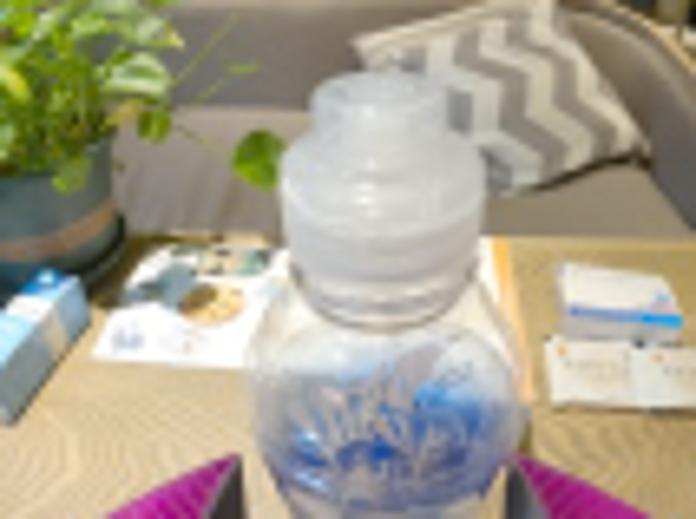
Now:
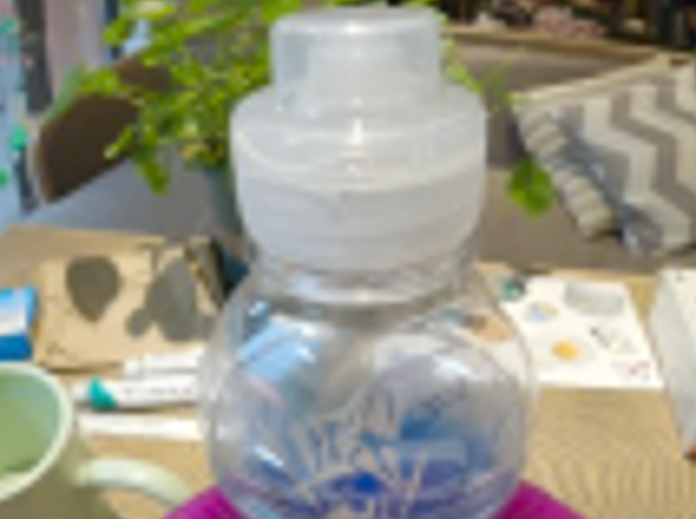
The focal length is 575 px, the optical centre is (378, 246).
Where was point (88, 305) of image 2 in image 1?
out of view
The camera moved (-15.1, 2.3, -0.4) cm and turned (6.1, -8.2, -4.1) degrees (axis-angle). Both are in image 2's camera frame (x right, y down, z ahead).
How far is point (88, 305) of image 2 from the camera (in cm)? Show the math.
Match in image 1: out of view, so can't triangulate
Depth ≈ 40.1 cm
